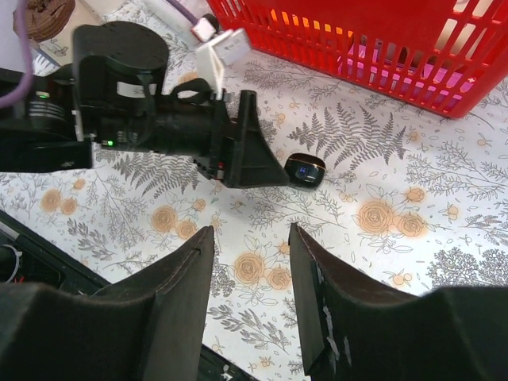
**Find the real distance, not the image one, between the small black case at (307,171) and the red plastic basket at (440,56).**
Somewhere around 18.5 centimeters.

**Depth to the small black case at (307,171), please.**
That's 39.9 centimeters.

